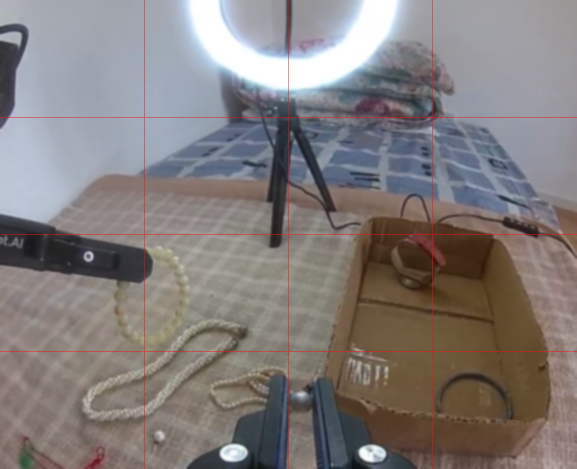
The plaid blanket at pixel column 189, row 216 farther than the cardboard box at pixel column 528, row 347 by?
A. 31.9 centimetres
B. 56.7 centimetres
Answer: A
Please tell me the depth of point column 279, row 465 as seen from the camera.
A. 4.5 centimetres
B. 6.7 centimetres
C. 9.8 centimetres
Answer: B
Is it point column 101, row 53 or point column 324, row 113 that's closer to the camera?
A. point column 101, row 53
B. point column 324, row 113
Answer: A
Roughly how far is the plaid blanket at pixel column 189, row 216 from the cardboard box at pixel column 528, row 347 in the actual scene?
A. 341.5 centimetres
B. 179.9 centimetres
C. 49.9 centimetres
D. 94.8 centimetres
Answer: C
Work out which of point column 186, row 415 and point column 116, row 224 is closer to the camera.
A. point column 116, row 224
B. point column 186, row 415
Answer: B
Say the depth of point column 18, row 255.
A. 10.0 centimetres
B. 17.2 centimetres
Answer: A
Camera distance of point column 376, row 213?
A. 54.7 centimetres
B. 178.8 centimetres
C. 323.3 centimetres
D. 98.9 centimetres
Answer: A
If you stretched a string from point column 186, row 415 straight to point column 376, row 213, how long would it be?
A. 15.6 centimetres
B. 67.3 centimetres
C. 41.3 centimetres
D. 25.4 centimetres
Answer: C
